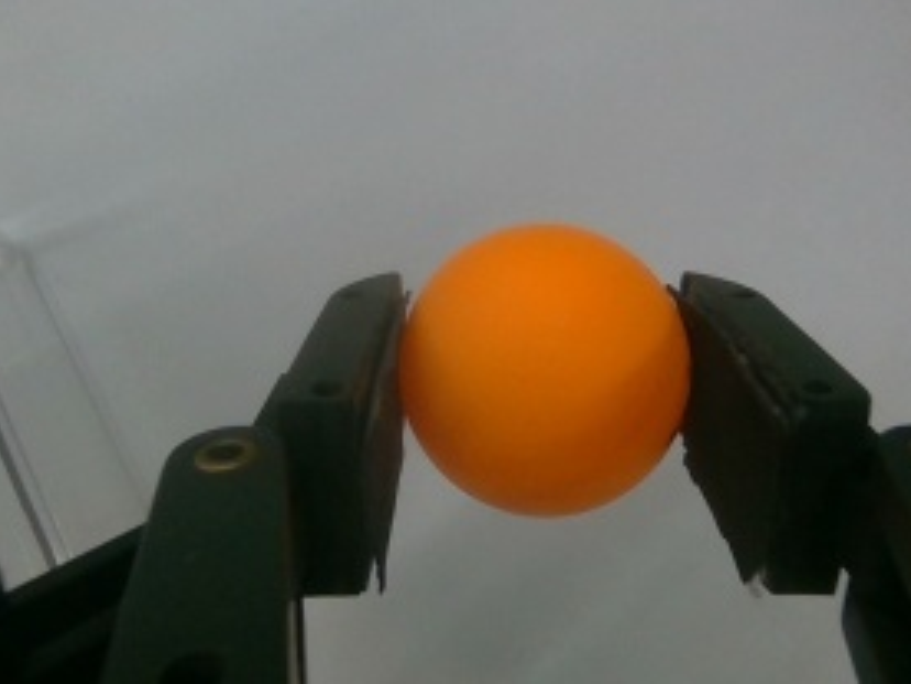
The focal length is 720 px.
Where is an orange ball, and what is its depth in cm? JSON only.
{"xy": [542, 348], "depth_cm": 8.3}
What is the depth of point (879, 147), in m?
0.26
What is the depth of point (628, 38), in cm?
26.5
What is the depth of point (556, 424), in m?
0.08
